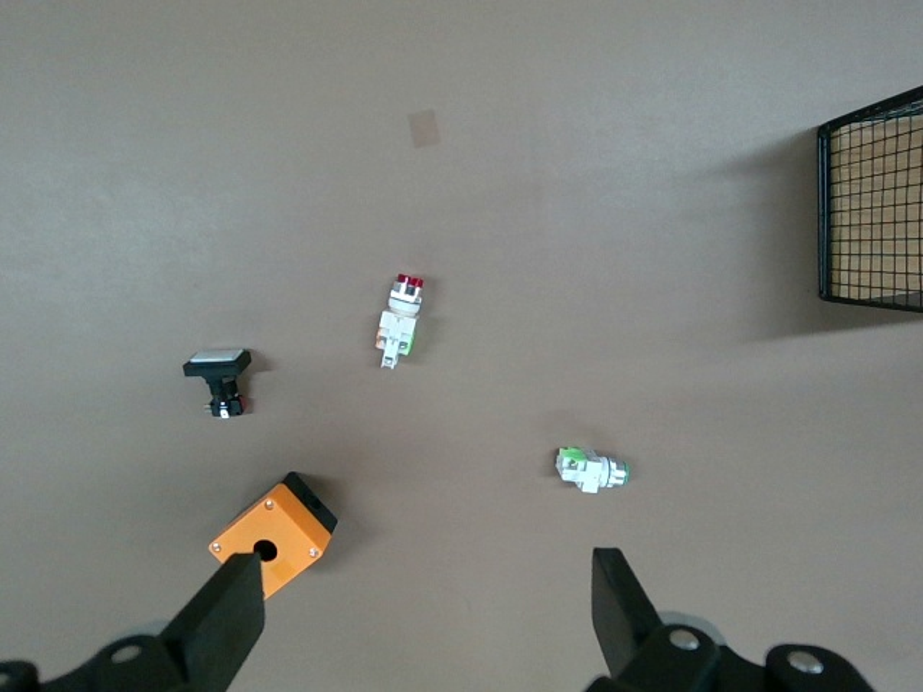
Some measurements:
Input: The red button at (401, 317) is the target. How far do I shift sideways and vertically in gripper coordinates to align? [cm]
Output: To center the red button at (401, 317) on the tool axis, the gripper moves 4.7 centimeters left and 6.3 centimeters up.
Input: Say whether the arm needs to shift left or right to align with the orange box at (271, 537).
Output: My answer: left.
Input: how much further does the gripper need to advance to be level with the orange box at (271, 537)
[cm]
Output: About 31.2 centimeters.
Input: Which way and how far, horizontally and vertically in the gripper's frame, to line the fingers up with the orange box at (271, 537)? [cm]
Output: It's 16.0 centimeters left and 12.7 centimeters down in the gripper's frame.
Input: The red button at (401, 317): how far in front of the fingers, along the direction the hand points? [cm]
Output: 33.8 centimeters or so.
